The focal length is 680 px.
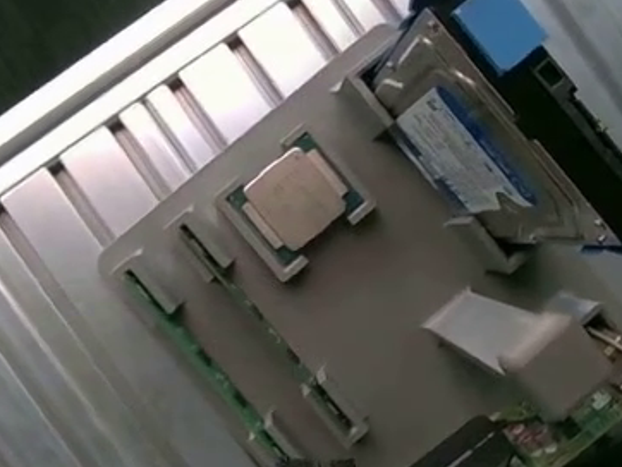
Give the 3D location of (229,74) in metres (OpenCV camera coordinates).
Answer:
(-0.045, -0.088, 0.371)

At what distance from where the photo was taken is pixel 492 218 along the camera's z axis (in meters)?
0.317

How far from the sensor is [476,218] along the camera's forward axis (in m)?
0.335

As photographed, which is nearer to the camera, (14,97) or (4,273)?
(4,273)

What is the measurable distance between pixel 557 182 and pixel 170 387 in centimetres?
23.4

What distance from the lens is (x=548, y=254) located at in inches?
14.66

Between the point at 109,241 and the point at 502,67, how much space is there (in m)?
0.238

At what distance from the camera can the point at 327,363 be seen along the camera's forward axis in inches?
14.31

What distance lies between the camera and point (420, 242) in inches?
14.48

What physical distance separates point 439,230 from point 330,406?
10.9 centimetres

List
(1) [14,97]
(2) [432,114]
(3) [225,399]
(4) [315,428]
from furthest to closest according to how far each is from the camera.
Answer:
(1) [14,97]
(4) [315,428]
(3) [225,399]
(2) [432,114]

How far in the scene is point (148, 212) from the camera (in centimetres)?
36.2

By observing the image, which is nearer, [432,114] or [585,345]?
[585,345]

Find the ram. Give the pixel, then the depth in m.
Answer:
[210, 356], 0.360 m

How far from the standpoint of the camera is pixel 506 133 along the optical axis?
233mm

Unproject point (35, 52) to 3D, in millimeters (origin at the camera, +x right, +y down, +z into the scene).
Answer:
(-493, -325, 1185)

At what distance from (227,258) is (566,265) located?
0.603ft

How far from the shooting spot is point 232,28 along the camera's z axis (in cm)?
37.1
